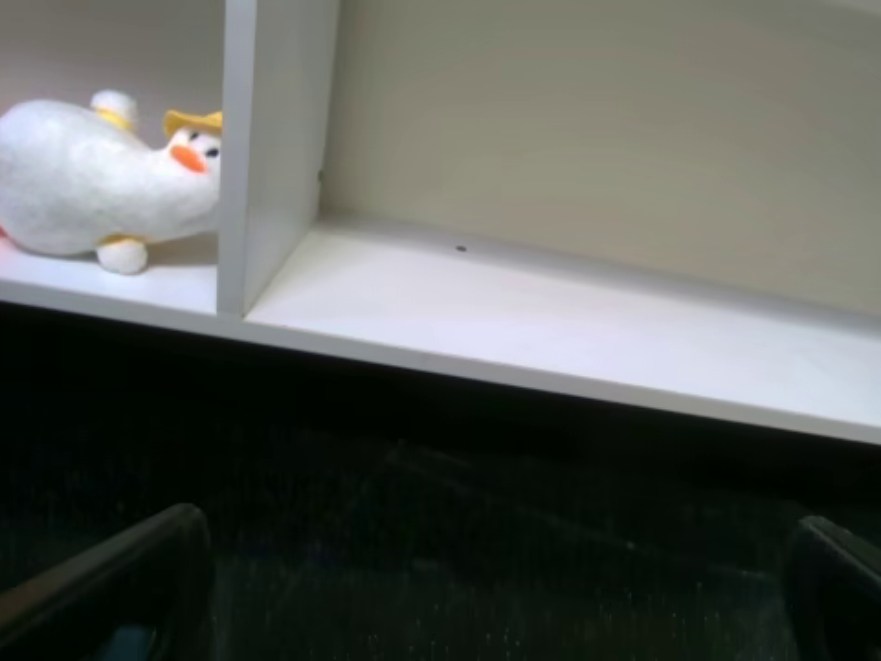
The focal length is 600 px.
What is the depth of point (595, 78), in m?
0.435
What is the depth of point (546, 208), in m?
0.481
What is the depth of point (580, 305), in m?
0.408
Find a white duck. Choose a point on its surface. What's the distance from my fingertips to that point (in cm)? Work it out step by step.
Where the fingertips would meet: pixel (499, 521), depth ≈ 9.9 cm
White duck: pixel (87, 193), depth ≈ 28.2 cm
Ahead = object depth - fingertip depth = 28.2 - 9.9 = 18.3 cm
Right of the fingertips ≈ -19.5 cm
Down from the fingertips ≈ -9.8 cm
Distance = √(ahead² + right² + down²) = √(18.3² + (-19.5)² + (-9.8)²) = 28.5 cm
